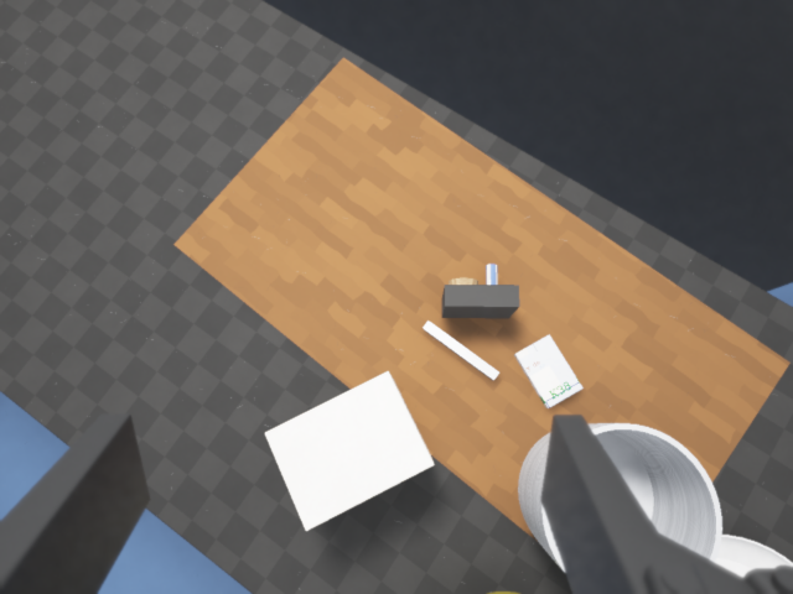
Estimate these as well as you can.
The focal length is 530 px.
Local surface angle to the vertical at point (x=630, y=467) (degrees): 90
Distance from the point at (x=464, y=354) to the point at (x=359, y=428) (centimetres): 14.4
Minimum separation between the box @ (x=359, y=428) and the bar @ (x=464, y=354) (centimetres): 5.7
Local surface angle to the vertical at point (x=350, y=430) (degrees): 90
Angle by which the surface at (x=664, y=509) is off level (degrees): 88
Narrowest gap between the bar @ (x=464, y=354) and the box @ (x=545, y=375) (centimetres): 2.3
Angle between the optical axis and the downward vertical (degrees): 13
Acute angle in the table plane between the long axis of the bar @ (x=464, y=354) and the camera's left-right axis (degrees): 37
